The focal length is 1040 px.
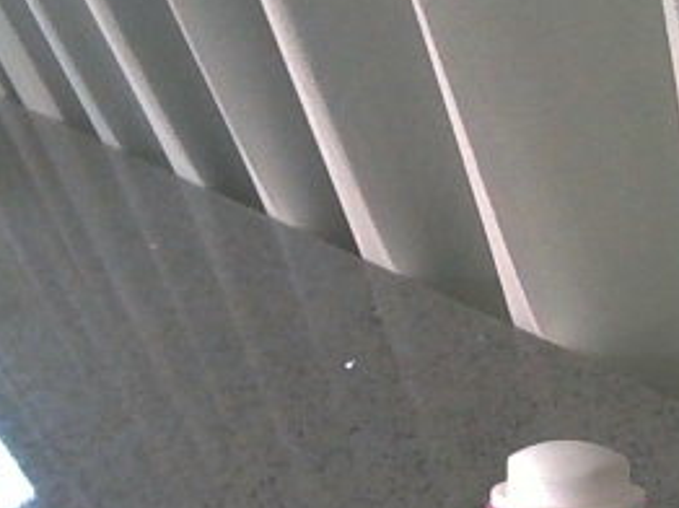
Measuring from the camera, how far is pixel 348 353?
2.026 feet

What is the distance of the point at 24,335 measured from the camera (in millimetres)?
802

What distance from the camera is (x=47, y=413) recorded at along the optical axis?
0.682m

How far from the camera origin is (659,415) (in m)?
0.475

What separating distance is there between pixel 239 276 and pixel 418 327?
0.192 meters

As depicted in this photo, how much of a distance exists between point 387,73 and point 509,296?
0.140 m

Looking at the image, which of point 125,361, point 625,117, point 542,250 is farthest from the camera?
point 125,361

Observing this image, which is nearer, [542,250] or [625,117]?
[625,117]

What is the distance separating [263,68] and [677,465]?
1.306 ft

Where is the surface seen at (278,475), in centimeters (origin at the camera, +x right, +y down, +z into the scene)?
(-3.1, 11.5, 53.6)

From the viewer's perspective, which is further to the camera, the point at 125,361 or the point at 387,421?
the point at 125,361

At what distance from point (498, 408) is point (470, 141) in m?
0.136

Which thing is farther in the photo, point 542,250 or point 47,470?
point 47,470

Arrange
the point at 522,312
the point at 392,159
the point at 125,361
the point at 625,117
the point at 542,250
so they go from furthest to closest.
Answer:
the point at 125,361
the point at 392,159
the point at 522,312
the point at 542,250
the point at 625,117

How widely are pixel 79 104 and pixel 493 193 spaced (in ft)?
2.686

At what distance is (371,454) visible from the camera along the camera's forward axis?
0.524 metres

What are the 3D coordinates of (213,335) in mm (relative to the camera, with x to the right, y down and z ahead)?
(-82, 55, 696)

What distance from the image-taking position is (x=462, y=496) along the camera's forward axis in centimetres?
47.3

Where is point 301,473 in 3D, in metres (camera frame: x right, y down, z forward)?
(-0.019, 0.113, 0.531)

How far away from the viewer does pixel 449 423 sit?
52.3cm

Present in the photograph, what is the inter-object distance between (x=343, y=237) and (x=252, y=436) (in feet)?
0.744

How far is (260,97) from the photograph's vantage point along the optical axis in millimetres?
725

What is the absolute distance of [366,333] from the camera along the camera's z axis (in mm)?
632
